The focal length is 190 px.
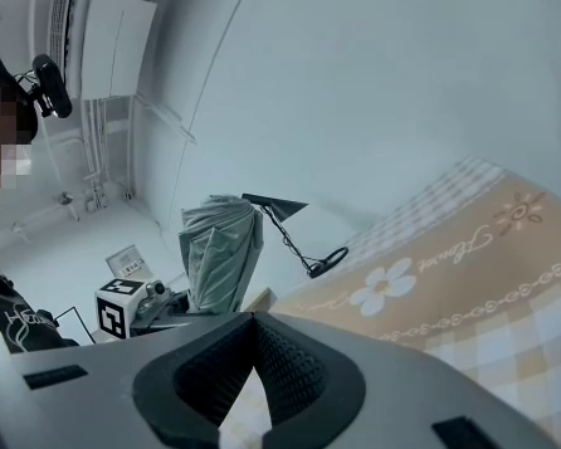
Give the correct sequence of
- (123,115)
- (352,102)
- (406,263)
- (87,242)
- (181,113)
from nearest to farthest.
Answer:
(406,263), (352,102), (181,113), (123,115), (87,242)

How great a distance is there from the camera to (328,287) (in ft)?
2.127

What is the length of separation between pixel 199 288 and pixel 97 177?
2900mm

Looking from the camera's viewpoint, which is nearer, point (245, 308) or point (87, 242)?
point (245, 308)

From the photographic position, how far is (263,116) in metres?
0.997

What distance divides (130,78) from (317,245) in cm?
208.3

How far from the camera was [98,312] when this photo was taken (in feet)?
0.560

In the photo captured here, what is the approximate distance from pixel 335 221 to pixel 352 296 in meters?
0.612

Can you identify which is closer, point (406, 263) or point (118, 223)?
point (406, 263)

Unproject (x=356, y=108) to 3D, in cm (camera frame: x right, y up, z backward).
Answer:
(34.9, 50.6, -74.8)

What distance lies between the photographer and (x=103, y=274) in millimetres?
1802

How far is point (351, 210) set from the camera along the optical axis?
971 millimetres

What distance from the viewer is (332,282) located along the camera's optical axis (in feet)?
2.174

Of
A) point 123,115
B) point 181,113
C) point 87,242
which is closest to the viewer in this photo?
point 181,113

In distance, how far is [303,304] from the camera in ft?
2.196

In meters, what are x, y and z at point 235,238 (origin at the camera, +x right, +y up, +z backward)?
(-0.045, -0.014, -0.190)

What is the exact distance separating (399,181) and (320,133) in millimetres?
432

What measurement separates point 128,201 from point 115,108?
58.75 inches

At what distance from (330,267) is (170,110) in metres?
1.819

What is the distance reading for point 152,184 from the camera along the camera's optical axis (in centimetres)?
212.3

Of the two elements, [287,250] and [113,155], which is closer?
[287,250]

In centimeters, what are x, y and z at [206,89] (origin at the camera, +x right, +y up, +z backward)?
(-49.7, 95.8, -110.2)

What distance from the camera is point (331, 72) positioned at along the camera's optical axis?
722 mm
